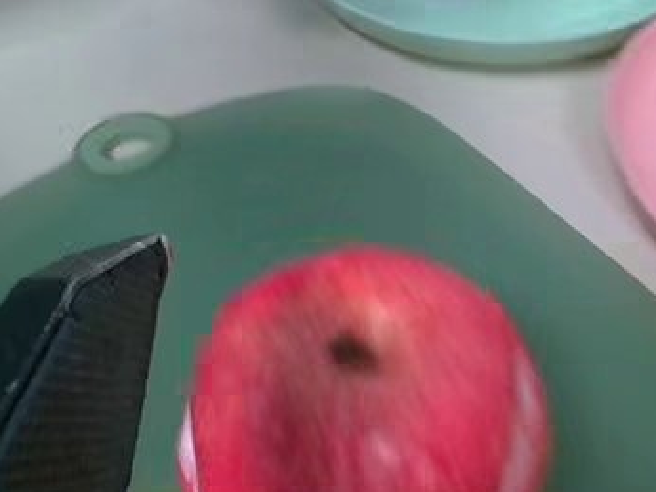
From the lens, the spot at pixel x=607, y=134 is about 249mm away.
From the look of it, the spot at pixel x=94, y=266 is 80mm from the camera.
Of the two, the spot at pixel x=84, y=369 and the spot at pixel x=14, y=151, the one nearest the camera is the spot at pixel x=84, y=369.
